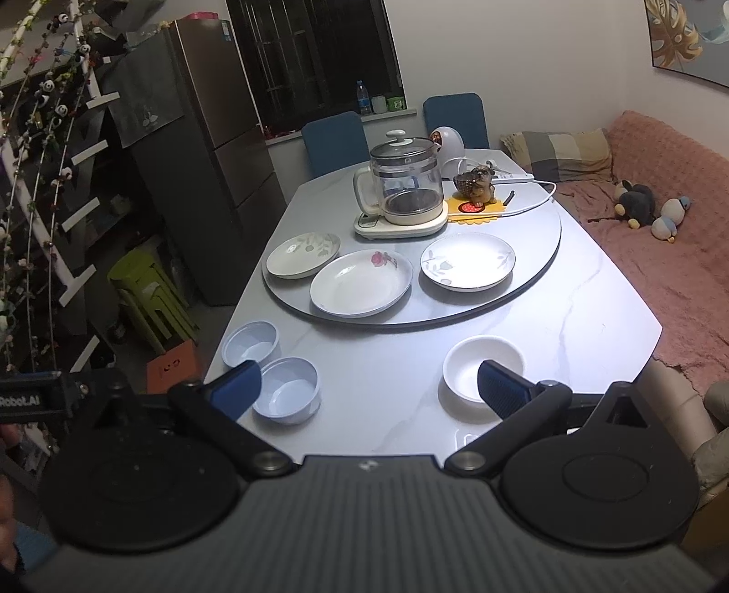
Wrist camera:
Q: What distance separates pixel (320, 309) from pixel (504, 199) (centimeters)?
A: 58.9 cm
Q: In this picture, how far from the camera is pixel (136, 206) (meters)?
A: 2.101 m
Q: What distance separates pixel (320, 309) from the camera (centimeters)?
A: 59.8 cm
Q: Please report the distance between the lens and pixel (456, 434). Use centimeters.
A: 40.9 cm
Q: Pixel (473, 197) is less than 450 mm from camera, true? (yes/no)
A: No
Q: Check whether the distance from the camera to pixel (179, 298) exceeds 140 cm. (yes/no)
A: Yes
